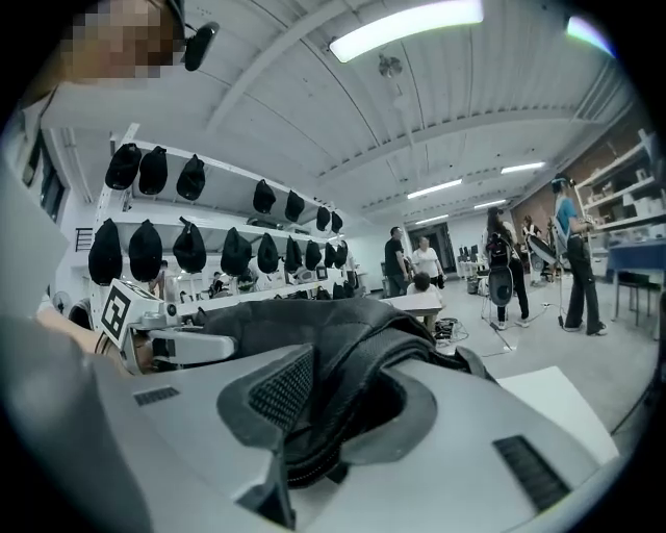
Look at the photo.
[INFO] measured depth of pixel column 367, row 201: 394.9 centimeters
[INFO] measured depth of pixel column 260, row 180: 100.9 centimeters
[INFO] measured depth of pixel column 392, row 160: 237.7 centimeters
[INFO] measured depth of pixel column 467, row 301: 269.3 centimeters
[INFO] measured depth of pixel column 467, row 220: 409.0 centimeters
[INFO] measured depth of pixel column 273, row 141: 166.1 centimeters
